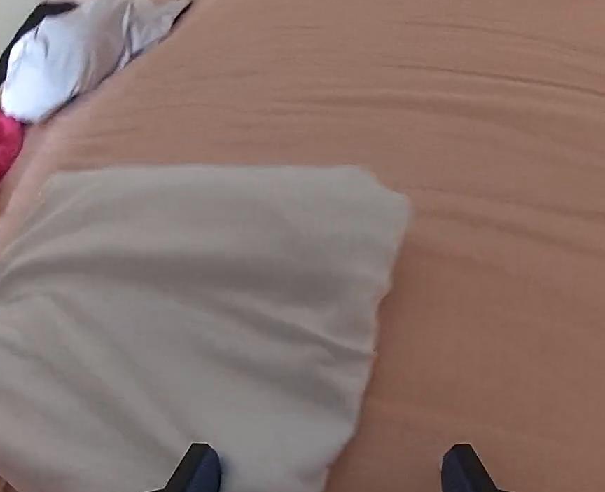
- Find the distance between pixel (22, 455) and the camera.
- Approximately 11.9 centimetres
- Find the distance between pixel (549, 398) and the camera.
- Approximately 11.3 centimetres
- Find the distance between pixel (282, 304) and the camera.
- Approximately 13.0 centimetres
